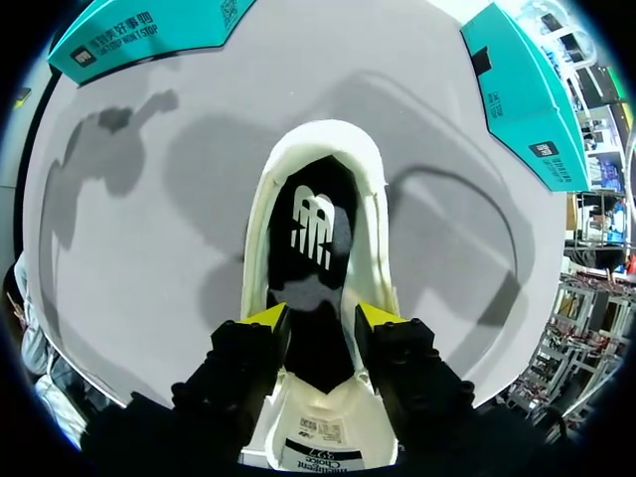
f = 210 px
Question: Where along the depth axis is the black insole at (x=316, y=224), counting from the camera?
Answer: The camera is 147 mm from the black insole at (x=316, y=224).

Question: What depth would a depth sensor at the camera report for pixel (x=232, y=136)?
Answer: Close to 176 mm.

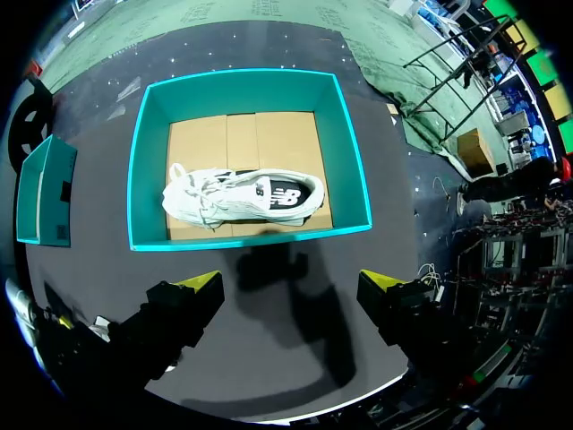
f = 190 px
Question: Where along the depth axis is pixel (x=218, y=178), counting from the camera?
Answer: The camera is 297 mm from pixel (x=218, y=178).

Question: What depth would a depth sensor at the camera report for pixel (x=194, y=237)?
Answer: Close to 343 mm.

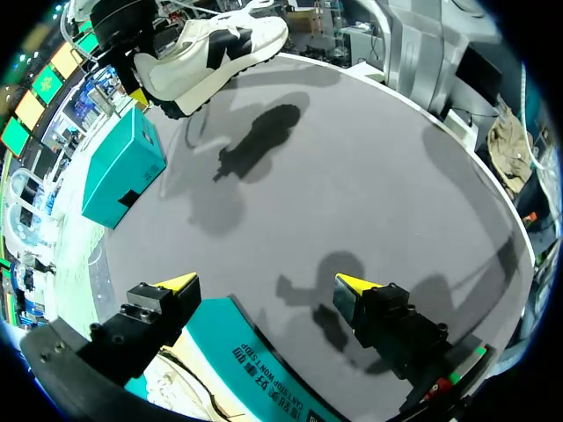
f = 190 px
Question: Where along the depth axis is pixel (x=375, y=168), counting from the camera?
Answer: The camera is 309 mm from pixel (x=375, y=168).

Question: What depth would a depth sensor at the camera report for pixel (x=290, y=192)?
Answer: Close to 333 mm.

